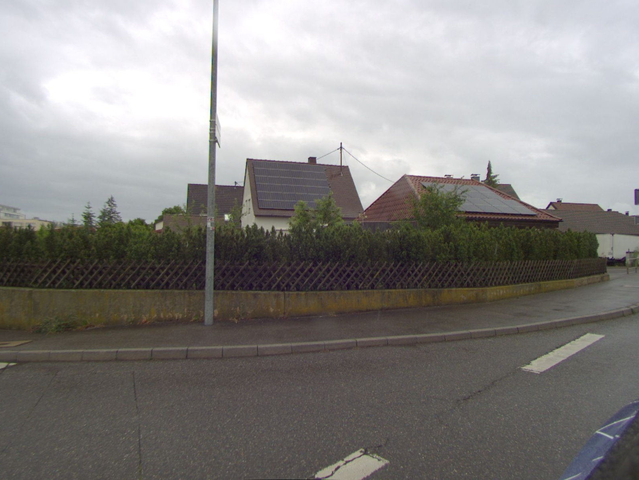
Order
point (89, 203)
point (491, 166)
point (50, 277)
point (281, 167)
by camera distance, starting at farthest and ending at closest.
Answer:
point (491, 166) > point (89, 203) > point (281, 167) > point (50, 277)

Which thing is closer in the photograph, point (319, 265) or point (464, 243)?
point (319, 265)

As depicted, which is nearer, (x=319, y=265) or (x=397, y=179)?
(x=319, y=265)

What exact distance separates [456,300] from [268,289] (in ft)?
14.4

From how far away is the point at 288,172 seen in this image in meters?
33.5

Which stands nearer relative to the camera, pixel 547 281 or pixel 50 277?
pixel 50 277

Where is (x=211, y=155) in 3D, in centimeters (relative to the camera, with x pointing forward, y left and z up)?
(720, 199, 150)

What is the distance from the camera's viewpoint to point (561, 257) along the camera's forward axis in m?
13.1

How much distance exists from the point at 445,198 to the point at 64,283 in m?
11.9

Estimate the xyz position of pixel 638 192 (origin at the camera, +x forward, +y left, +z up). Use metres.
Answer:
(24.28, -18.33, 2.67)

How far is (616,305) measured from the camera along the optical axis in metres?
9.21

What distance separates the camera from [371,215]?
23.8 metres

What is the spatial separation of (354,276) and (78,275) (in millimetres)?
5593

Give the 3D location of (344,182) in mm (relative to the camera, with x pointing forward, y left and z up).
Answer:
(34679, -2092, 4807)

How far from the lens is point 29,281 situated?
794 cm

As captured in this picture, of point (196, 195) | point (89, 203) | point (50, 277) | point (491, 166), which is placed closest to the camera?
point (50, 277)

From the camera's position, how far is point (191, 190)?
51.2 meters

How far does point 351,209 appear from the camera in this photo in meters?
32.8

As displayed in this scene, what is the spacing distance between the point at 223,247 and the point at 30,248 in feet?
13.2

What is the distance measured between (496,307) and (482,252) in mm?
1626

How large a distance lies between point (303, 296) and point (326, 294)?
19.2 inches

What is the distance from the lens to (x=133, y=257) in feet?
25.3

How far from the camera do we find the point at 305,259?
8085 mm
